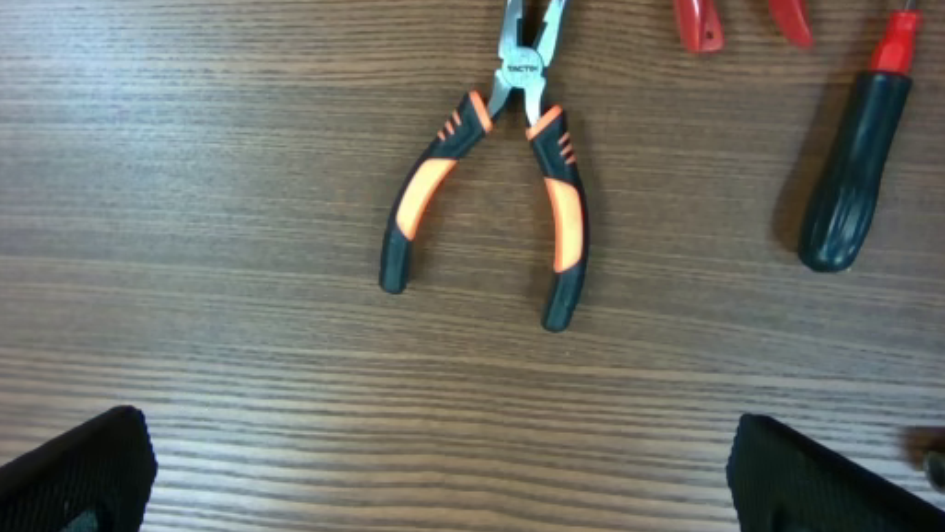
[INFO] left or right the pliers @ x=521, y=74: Right.
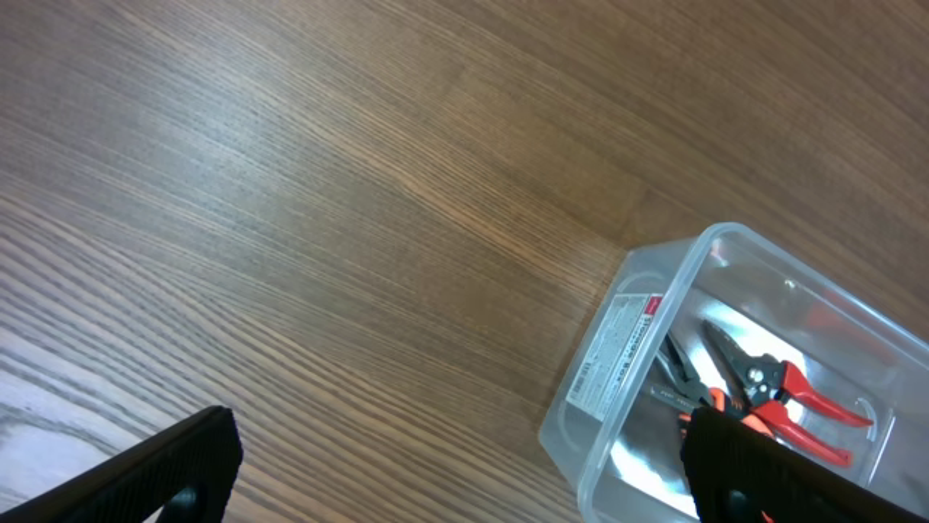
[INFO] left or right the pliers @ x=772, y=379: Right.
